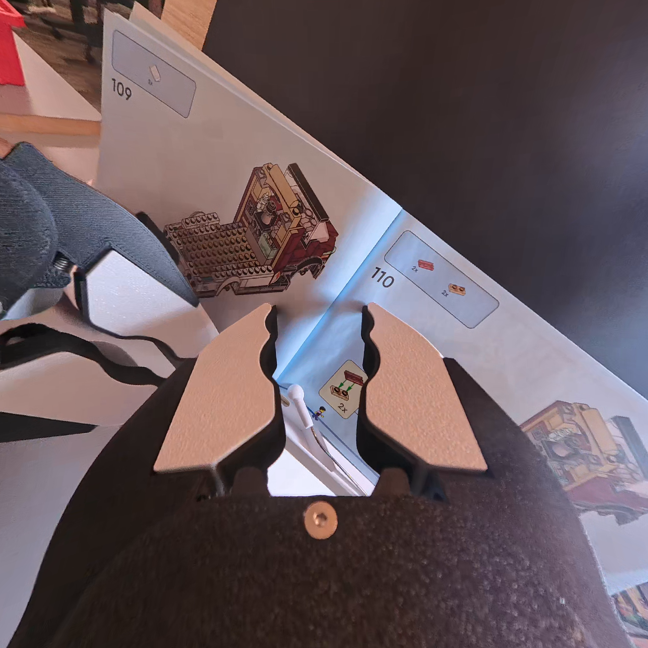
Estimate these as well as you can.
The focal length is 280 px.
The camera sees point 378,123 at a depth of 12 centimeters.
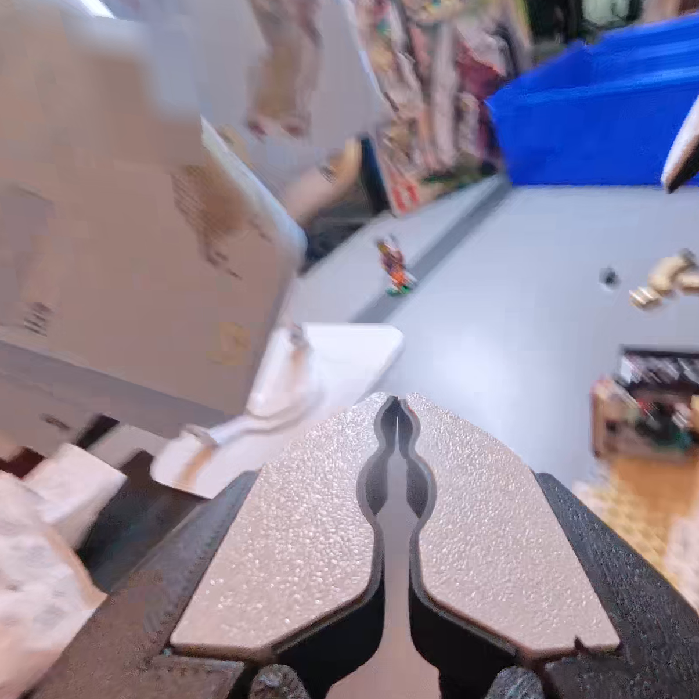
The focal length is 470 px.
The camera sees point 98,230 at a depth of 24 centimeters.
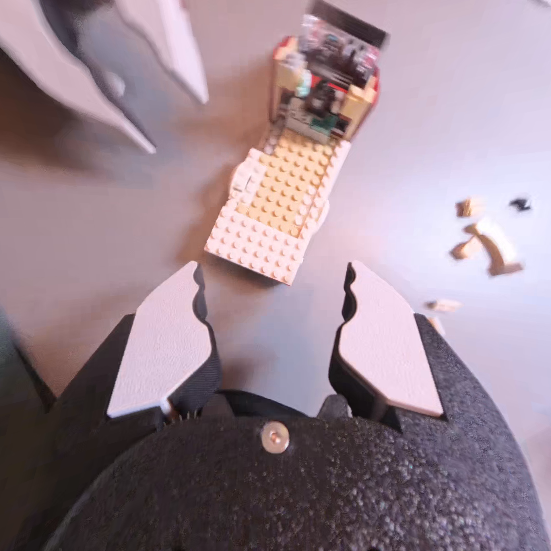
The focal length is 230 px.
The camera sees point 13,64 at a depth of 18 centimeters.
